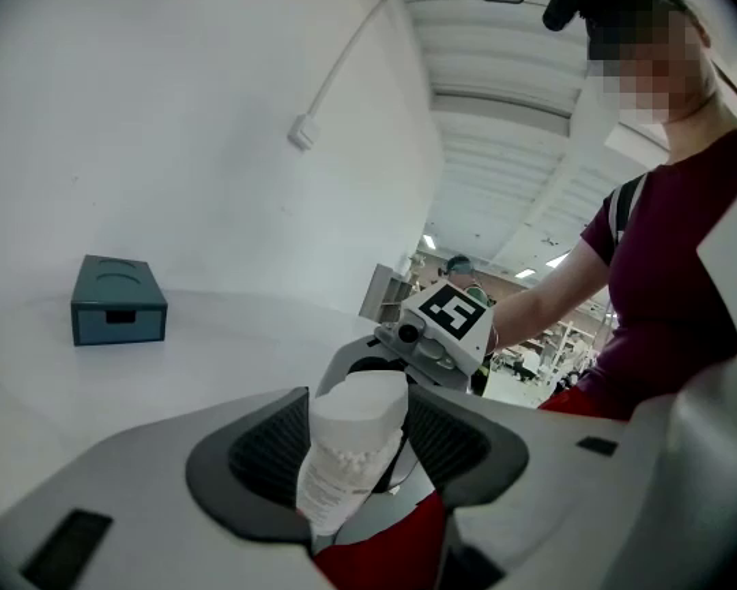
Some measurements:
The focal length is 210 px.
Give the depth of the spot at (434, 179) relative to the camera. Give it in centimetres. 212.1
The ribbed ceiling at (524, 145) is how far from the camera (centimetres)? 136.4
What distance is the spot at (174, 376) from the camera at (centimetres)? 21.2
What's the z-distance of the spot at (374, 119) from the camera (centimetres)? 85.3
